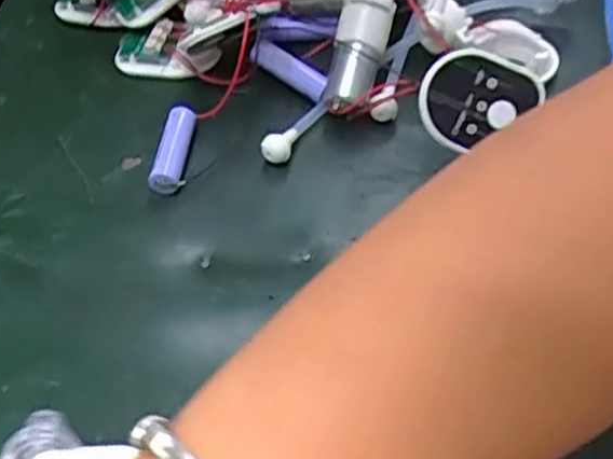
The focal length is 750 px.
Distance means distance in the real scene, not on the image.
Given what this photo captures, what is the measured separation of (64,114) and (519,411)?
1.043 feet

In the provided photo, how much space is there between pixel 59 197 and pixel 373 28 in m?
0.176

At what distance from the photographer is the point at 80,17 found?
45.4 centimetres

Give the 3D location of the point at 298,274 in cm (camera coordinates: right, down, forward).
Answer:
(-0.4, 2.0, 33.0)

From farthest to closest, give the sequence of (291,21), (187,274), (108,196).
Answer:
(291,21) > (108,196) > (187,274)

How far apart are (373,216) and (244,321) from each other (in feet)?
0.282

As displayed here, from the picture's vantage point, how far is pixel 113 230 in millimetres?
345

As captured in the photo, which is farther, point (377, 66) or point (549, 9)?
point (549, 9)

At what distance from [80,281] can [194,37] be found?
145 millimetres

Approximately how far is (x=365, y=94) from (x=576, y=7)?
0.147 m

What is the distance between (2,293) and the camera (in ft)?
1.057

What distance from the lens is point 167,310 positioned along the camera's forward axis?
313 millimetres

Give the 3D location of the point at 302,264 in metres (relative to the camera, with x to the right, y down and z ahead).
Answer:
(-0.002, 0.016, 0.335)

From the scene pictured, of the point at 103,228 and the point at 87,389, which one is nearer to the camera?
the point at 87,389

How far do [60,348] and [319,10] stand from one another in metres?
0.231

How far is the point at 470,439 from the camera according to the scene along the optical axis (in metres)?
0.159

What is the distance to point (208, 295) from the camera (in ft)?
1.039

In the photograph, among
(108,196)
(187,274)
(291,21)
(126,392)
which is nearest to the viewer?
(126,392)

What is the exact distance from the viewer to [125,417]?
288 mm

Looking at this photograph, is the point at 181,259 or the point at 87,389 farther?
the point at 181,259

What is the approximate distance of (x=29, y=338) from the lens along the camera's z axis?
1.020ft

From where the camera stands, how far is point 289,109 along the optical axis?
1.329 ft

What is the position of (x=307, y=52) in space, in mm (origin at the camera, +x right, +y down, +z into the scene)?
(0, -104, 437)
